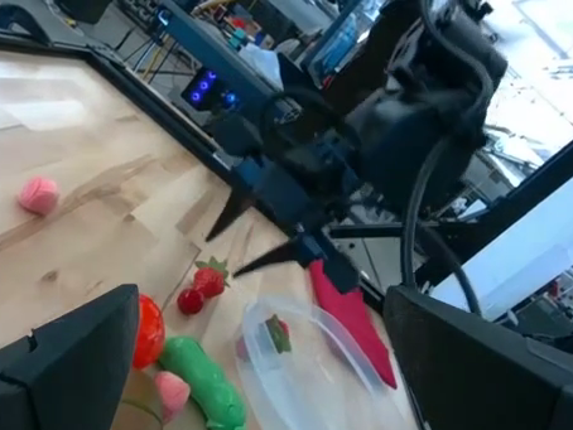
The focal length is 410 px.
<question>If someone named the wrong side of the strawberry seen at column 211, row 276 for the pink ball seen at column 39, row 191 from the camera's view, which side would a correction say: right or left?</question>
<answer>left</answer>
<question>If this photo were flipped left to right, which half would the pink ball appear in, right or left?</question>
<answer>right</answer>
